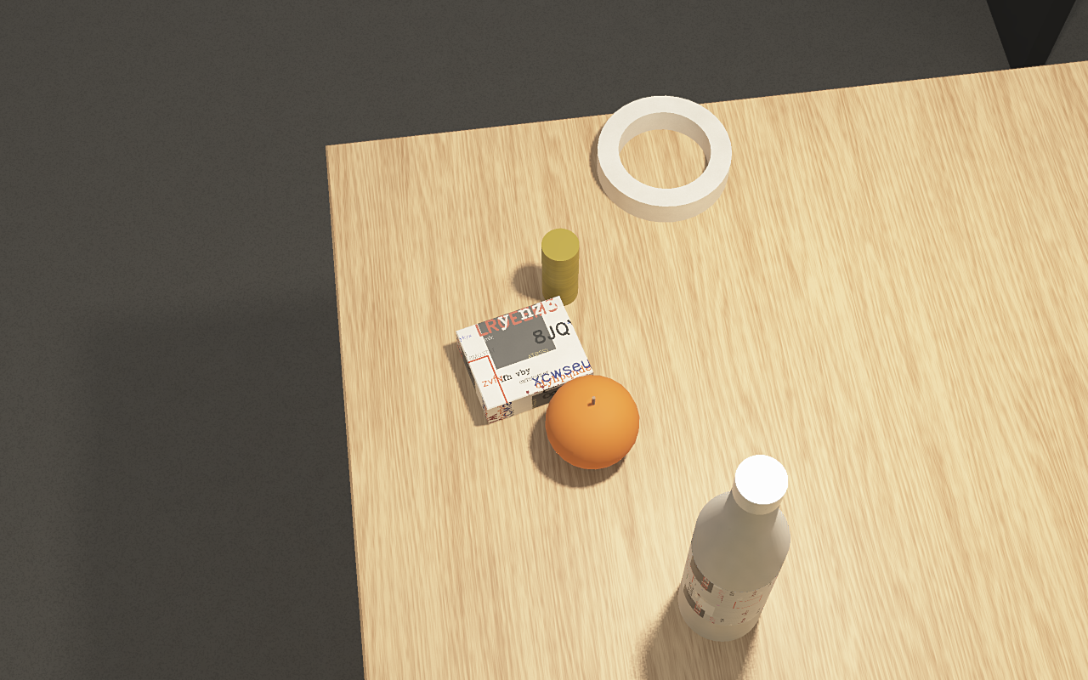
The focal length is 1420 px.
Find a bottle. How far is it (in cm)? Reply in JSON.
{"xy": [736, 552], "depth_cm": 85.9}
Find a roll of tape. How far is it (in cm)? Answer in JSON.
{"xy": [666, 119], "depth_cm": 118.8}
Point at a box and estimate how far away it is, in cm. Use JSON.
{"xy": [522, 358], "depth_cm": 107.1}
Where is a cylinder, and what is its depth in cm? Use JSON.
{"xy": [560, 265], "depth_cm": 106.6}
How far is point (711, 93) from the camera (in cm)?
224.8
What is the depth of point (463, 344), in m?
1.077
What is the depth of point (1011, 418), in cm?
107.5
